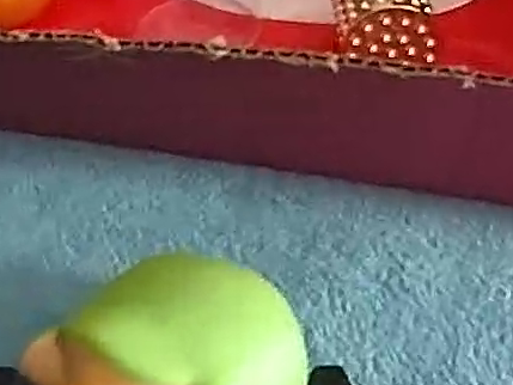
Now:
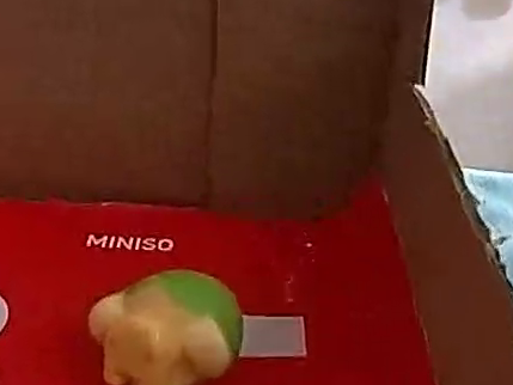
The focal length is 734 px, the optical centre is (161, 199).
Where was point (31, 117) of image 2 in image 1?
out of view
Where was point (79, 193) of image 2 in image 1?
out of view
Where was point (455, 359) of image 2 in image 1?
out of view
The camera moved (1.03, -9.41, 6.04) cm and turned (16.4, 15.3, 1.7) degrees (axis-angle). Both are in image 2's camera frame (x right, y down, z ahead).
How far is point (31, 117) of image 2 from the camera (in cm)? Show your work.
Same point in image 1: out of view, so can't triangulate
Depth by eye ≈ 30.1 cm
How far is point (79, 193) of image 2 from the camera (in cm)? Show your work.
Same point in image 1: out of view, so can't triangulate
Depth by eye ≈ 31.5 cm
